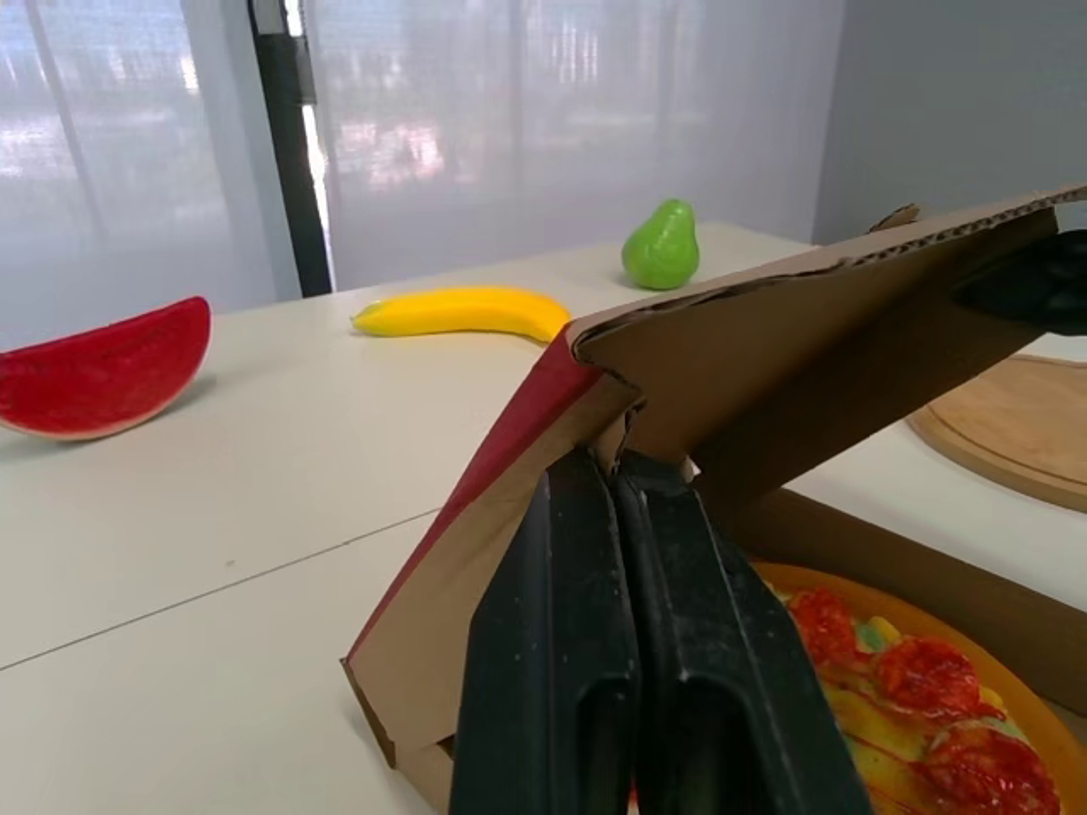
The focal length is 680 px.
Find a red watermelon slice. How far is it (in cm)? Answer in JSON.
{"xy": [95, 382], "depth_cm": 41.2}
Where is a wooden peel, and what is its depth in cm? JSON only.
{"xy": [1013, 425], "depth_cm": 41.1}
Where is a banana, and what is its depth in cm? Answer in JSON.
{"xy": [506, 309], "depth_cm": 56.3}
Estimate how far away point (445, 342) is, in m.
0.560
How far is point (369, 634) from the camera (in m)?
0.187
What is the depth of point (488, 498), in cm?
10.9
